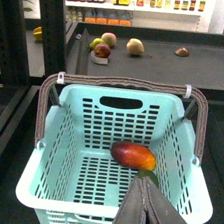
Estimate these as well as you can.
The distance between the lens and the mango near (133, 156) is 69.5 cm.
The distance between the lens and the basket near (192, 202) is 43.1 cm.
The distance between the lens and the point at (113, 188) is 65.3 cm.
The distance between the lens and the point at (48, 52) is 92.5 cm.
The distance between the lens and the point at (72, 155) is 70.2 cm.
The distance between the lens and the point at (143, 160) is 69.2 cm.
